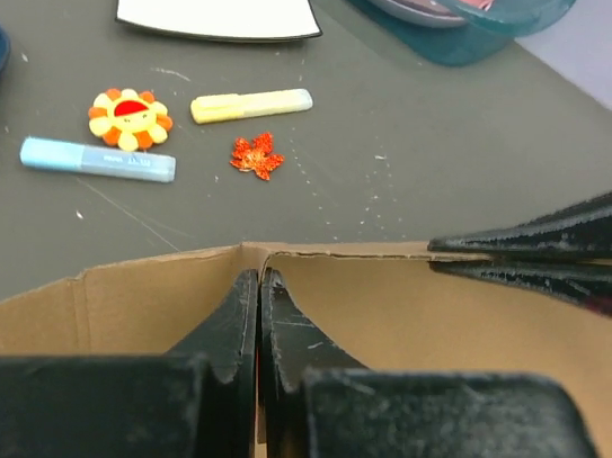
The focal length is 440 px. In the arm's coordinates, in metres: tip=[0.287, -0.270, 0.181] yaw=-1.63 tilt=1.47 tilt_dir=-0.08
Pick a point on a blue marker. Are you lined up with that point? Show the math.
Blue marker: pixel (42, 153)
Where the gripper would land, going straight down: (211, 395)
Offset right in the image ≈ -0.144 m
Offset up in the image ≈ 0.166 m
Image right, in the arm's axes = (cos(yaw), sin(yaw)) = (cos(-1.63), sin(-1.63)) = (-0.059, -0.998)
Image up, in the arm's axes = (-sin(yaw), cos(yaw)) = (0.998, -0.059)
Move = offset right × image right + offset up × image up = -0.144 × (-0.059, -0.998) + 0.166 × (0.998, -0.059) = (0.174, 0.134) m
Target = tip + move = (0.287, -0.270) + (0.174, 0.134) = (0.461, -0.136) m
Distance to move = √(0.174² + 0.134²) = 0.220 m
Lined up (within 0.02 m)? 0.220 ≥ 0.02, so no
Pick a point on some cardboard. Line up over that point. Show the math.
Cardboard: pixel (402, 316)
Where the gripper would land, going straight down: (211, 395)
Offset right in the image ≈ 0.075 m
Offset up in the image ≈ 0.010 m
Image right, in the arm's axes = (cos(yaw), sin(yaw)) = (cos(-1.63), sin(-1.63)) = (-0.059, -0.998)
Image up, in the arm's axes = (-sin(yaw), cos(yaw)) = (0.998, -0.059)
Move = offset right × image right + offset up × image up = 0.075 × (-0.059, -0.998) + 0.010 × (0.998, -0.059) = (0.006, -0.075) m
Target = tip + move = (0.287, -0.270) + (0.006, -0.075) = (0.293, -0.345) m
Distance to move = √(0.006² + (-0.075)²) = 0.075 m
Already lined up (within 0.02 m)? 0.075 ≥ 0.02, so no
